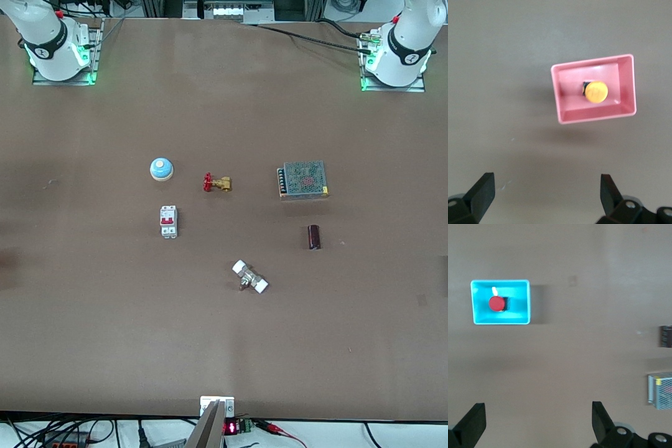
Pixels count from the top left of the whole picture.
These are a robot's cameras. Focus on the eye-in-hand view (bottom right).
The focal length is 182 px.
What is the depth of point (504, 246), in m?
0.491
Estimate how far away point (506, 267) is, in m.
0.502
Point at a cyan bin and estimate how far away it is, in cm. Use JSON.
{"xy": [522, 299], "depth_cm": 51.7}
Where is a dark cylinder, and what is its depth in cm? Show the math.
Position in the image: (667, 336)
Endpoints: (667, 325), (667, 347)
Size in the image = 347 - 325 = 22 px
True size ≈ 6.4 cm
Distance from the camera = focal length * true size / size in the image = 182 * 6.4 / 22 = 52.9 cm
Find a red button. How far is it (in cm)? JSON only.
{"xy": [497, 303], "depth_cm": 44.3}
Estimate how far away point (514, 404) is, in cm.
57.9
